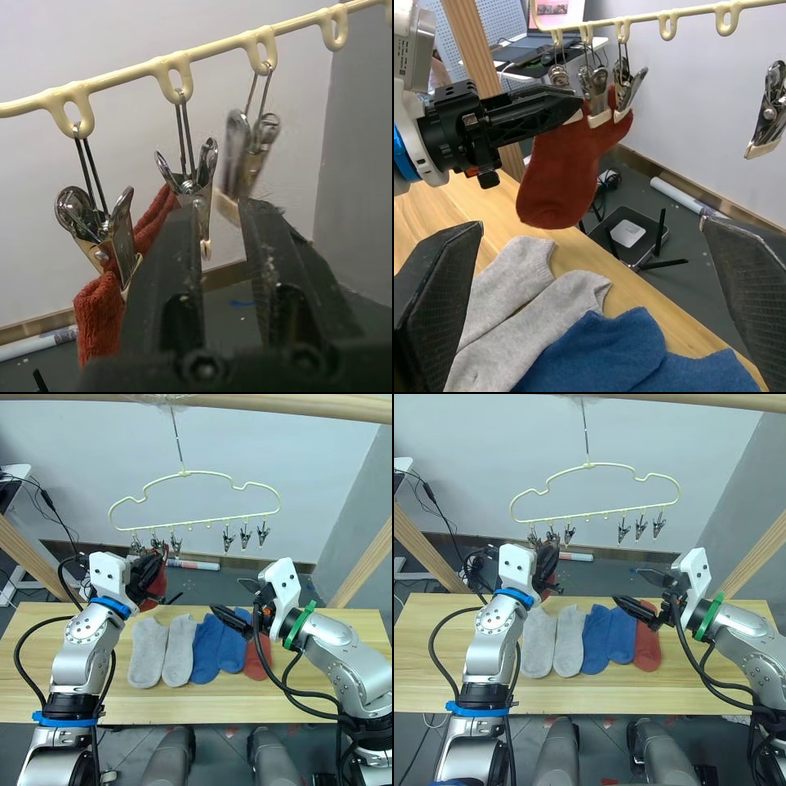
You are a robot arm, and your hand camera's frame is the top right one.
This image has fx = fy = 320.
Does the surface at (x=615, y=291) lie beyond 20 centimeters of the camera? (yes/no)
yes
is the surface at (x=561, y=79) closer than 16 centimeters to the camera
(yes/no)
no
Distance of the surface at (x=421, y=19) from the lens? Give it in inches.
Roughly 6.7 inches.
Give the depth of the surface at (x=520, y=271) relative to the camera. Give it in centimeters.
39.4 centimeters from the camera.
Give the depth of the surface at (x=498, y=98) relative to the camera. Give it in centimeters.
Somewhere near 23.7 centimeters.
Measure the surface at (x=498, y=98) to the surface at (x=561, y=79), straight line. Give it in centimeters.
Close to 5.7 centimeters.
